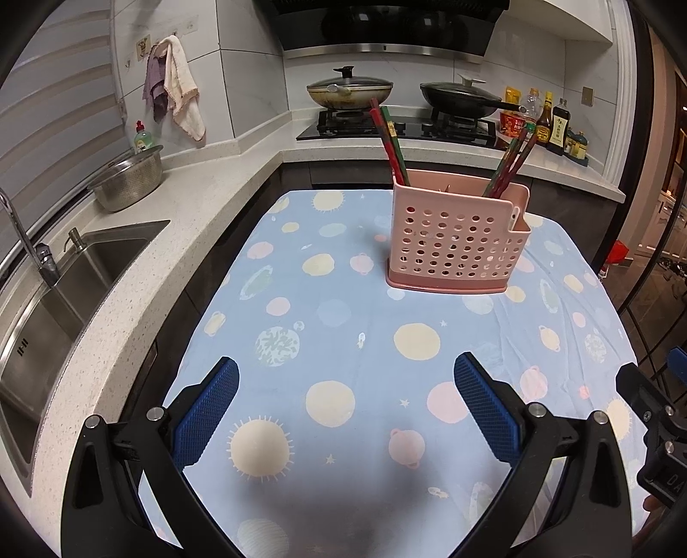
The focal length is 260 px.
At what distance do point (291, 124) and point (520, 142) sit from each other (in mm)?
1029

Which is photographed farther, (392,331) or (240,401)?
(392,331)

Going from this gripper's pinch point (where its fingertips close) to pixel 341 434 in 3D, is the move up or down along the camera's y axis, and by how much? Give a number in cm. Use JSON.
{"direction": "down", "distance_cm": 11.3}

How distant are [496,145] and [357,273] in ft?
2.43

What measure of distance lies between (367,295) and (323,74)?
1154 mm

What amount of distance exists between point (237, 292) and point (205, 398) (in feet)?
0.97

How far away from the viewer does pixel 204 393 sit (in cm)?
8.1

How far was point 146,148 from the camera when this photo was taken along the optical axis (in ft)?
2.06

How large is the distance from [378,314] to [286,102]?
1195mm

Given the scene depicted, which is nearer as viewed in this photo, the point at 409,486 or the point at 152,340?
the point at 409,486

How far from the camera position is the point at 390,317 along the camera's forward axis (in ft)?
1.04

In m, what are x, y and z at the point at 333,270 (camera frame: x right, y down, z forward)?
(-0.015, -0.012, 0.380)

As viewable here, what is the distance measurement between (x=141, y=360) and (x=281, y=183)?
0.65 meters

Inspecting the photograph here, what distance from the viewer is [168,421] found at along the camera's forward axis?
0.06m

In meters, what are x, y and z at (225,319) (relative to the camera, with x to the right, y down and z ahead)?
(-0.156, 0.053, 0.320)

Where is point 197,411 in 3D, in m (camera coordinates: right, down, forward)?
(-0.051, 0.046, 0.073)

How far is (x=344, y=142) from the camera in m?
0.70

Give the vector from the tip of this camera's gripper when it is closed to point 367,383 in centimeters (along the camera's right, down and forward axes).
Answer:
(2.5, 7.3, 12.7)

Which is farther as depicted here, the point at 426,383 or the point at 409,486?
the point at 426,383

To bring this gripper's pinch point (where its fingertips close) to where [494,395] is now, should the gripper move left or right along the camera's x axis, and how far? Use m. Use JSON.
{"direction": "right", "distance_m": 0.054}

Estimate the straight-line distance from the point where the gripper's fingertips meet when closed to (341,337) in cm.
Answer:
17.2

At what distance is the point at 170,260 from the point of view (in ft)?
1.08

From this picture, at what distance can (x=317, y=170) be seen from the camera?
2.407 feet

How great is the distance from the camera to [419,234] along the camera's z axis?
29.5cm

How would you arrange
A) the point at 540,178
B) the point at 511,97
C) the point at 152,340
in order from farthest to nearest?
the point at 511,97 > the point at 540,178 > the point at 152,340

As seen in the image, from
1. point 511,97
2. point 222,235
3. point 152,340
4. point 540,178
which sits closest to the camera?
point 152,340

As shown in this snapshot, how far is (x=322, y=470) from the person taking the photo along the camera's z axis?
193 millimetres
